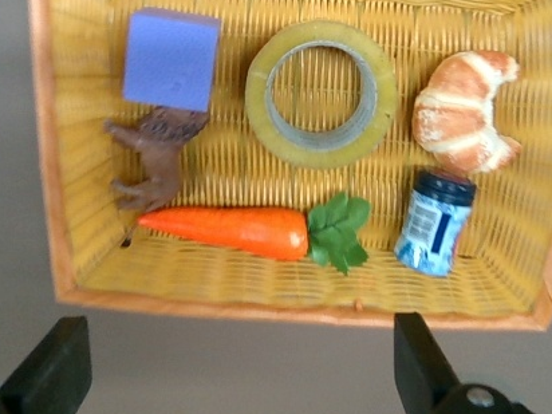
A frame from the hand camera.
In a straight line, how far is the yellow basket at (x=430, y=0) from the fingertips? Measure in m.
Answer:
0.316 metres
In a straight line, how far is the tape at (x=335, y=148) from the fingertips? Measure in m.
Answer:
0.239 metres
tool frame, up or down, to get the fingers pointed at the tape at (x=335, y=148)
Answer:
up
